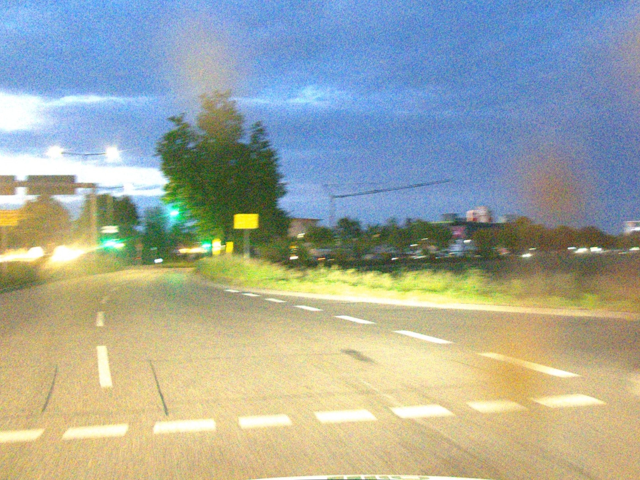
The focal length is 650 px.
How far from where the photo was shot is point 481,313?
14218 mm

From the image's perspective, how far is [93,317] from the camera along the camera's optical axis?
14875 millimetres

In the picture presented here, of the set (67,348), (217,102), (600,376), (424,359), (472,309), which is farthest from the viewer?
(217,102)

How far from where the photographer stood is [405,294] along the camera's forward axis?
17287 millimetres

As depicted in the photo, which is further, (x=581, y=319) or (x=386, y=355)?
(x=581, y=319)

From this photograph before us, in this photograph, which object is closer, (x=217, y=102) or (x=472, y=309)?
(x=472, y=309)

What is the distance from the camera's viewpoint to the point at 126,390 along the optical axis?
23.5 feet

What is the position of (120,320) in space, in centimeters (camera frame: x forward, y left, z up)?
(1432, 437, -167)

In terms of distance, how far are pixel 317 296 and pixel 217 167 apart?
20974 millimetres

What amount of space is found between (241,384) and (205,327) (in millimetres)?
5437

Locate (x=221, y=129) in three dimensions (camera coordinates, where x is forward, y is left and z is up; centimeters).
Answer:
(4453, 678, 726)

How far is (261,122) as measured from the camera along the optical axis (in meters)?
42.8

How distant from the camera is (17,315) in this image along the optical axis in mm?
15592

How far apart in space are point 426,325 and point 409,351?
3.09 meters

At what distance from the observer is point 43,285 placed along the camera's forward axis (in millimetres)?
26919

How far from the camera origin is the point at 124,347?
10.1 meters

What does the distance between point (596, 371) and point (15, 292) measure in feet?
72.9

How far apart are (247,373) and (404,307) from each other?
8569 millimetres

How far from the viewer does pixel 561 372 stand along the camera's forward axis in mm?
7302

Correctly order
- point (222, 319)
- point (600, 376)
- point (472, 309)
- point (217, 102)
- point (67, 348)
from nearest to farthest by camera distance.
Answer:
point (600, 376), point (67, 348), point (222, 319), point (472, 309), point (217, 102)

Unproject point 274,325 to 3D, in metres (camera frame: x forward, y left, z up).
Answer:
(12.63, 0.89, -1.59)

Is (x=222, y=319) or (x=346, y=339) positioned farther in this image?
(x=222, y=319)

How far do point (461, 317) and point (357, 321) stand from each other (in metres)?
2.24
